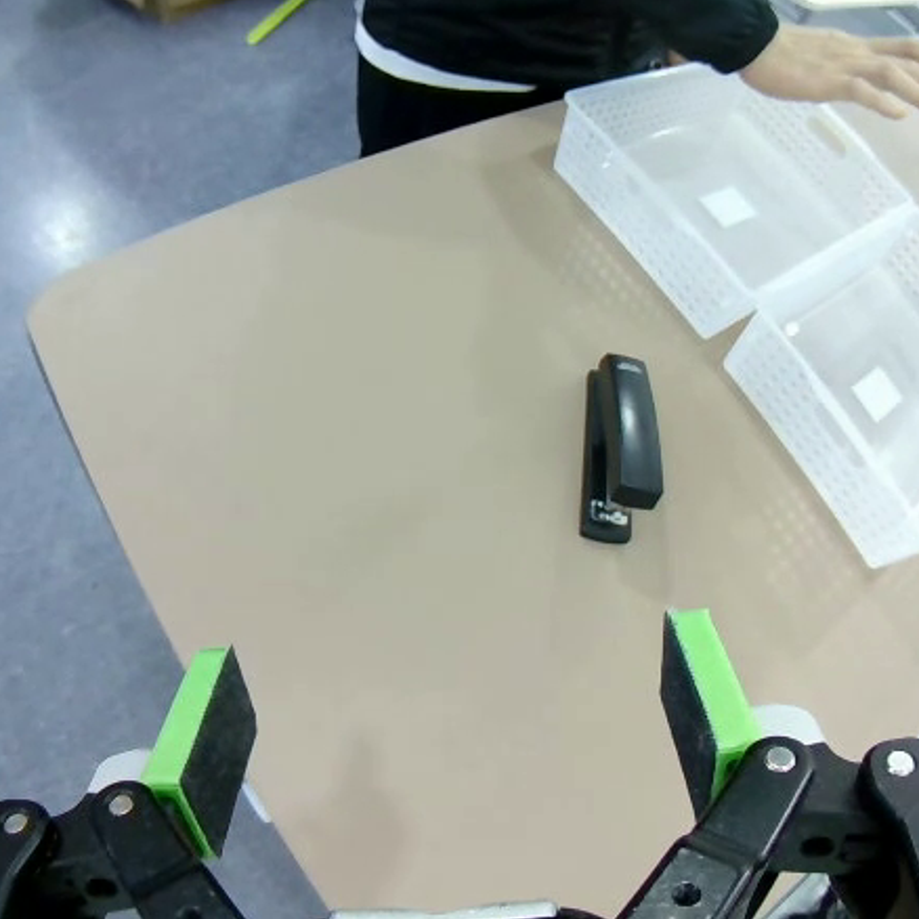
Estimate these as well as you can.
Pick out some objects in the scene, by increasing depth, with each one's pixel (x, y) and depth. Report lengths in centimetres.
black stapler: [622, 462], 41.9 cm
white plastic basket: [724, 191], 62.0 cm

